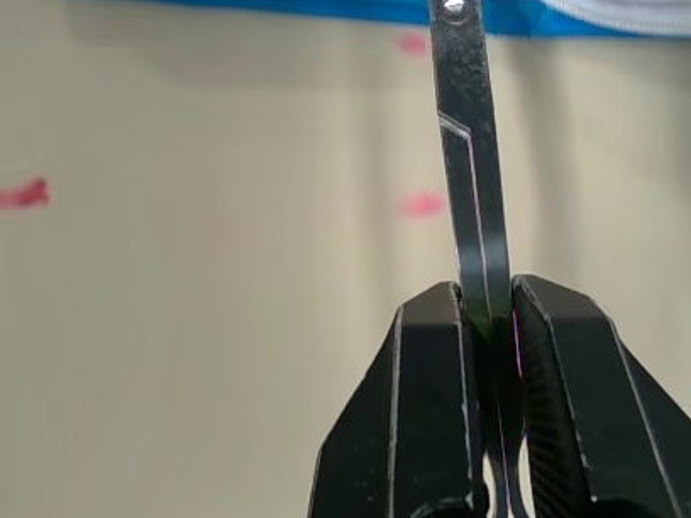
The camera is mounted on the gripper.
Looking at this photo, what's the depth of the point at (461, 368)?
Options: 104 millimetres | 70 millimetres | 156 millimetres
70 millimetres

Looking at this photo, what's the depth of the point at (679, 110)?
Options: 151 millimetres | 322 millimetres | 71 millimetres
151 millimetres

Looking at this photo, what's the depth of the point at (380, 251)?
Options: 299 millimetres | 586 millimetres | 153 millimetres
153 millimetres

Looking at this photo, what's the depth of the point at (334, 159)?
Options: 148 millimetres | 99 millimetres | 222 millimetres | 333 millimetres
148 millimetres

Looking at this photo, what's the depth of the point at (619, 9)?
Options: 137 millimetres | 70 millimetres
137 millimetres

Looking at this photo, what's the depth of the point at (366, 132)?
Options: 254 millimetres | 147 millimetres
147 millimetres

